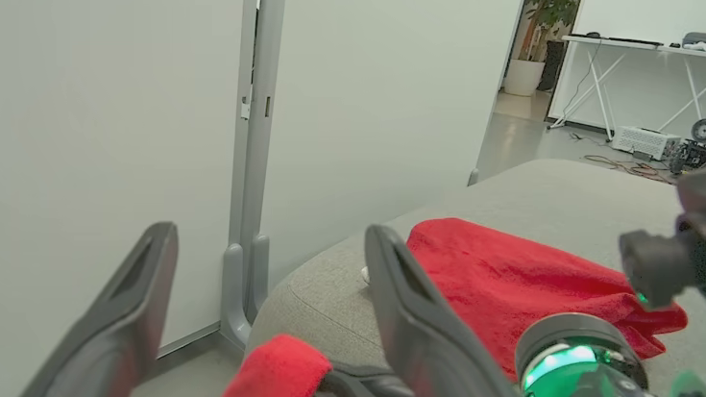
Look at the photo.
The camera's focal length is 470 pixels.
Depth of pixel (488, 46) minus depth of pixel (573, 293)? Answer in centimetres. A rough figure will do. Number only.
95

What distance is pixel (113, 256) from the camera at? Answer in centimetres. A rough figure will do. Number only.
61

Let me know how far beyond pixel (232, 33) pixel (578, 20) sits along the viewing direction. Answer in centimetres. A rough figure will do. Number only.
325

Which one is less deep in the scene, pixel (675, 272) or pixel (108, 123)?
pixel (675, 272)

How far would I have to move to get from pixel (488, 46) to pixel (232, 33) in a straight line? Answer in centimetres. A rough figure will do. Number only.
93

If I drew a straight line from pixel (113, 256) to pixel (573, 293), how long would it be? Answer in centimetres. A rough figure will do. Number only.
55

